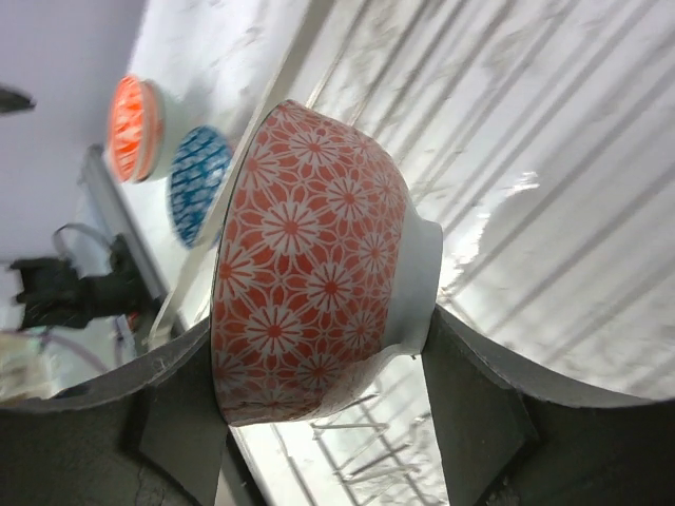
* **estimated depth of the point at (362, 200):** 0.111 m.
* **the point at (497, 357) depth estimate:** 0.091 m.
* **the point at (109, 463) camera distance:** 0.060 m.
